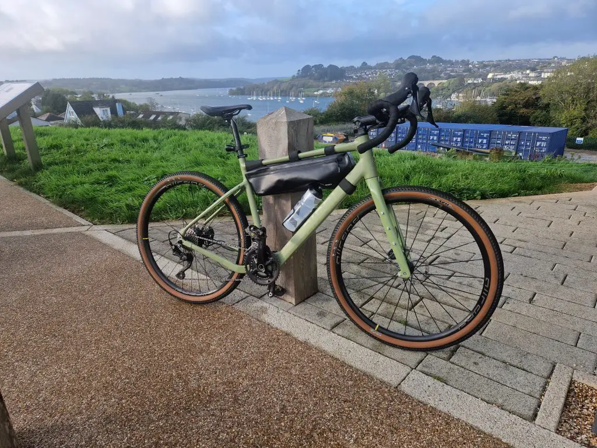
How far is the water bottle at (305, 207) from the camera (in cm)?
245.5
